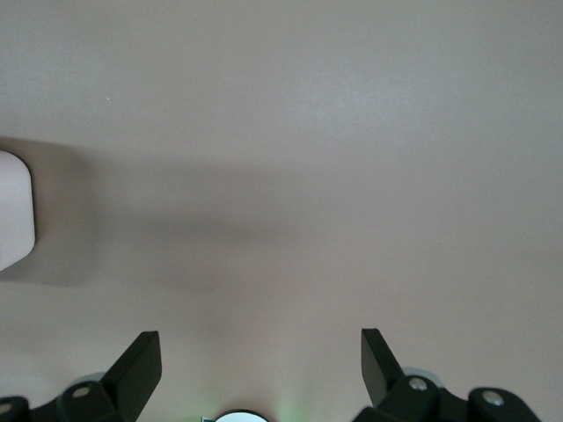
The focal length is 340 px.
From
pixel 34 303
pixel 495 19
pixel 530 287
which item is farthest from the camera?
pixel 34 303

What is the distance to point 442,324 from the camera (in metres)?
0.627

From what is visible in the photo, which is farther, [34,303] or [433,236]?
[34,303]

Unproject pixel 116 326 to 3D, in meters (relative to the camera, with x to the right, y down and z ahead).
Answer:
(-0.324, 0.222, 0.656)

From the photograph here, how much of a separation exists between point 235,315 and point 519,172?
55.0cm

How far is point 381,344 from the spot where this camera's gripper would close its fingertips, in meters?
0.060

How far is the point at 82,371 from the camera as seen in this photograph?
68.5cm

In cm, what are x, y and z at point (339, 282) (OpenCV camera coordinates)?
(10.2, 12.7, 61.5)

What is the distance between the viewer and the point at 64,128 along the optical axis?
0.567 meters

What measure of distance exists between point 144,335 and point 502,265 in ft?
2.058

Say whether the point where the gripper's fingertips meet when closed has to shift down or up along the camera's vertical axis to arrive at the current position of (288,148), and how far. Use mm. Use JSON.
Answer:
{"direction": "up", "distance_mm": 165}

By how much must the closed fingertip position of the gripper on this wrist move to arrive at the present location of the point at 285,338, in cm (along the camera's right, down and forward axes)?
(1.4, 18.2, 48.5)

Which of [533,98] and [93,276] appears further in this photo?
[93,276]

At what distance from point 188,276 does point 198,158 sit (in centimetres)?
21.7

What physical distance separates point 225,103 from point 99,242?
340 mm

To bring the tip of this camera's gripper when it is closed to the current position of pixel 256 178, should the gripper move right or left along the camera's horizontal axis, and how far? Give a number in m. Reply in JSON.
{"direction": "left", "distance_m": 0.035}

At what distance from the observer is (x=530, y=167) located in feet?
1.807

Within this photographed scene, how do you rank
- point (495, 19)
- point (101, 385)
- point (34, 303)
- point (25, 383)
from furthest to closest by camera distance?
point (25, 383)
point (34, 303)
point (495, 19)
point (101, 385)

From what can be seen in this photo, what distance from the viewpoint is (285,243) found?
601 mm

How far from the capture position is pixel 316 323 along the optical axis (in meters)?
0.638

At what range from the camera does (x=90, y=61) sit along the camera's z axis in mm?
540

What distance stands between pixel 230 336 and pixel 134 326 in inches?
7.37

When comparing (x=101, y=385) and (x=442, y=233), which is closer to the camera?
(x=101, y=385)

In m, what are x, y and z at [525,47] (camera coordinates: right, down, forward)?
(0.365, -0.248, 0.509)

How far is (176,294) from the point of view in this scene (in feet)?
2.082

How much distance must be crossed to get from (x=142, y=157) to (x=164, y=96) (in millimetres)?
109

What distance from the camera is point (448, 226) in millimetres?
581
